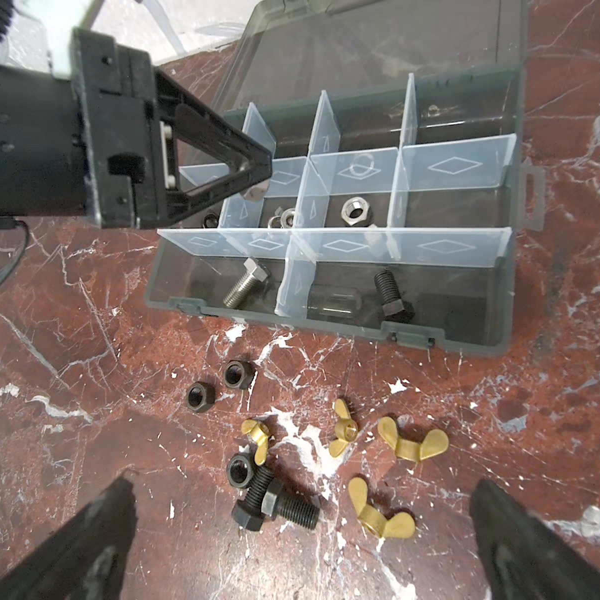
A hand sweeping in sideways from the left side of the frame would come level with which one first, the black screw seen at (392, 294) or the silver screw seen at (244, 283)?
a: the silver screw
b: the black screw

a

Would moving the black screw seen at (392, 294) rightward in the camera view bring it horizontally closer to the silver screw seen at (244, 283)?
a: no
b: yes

a

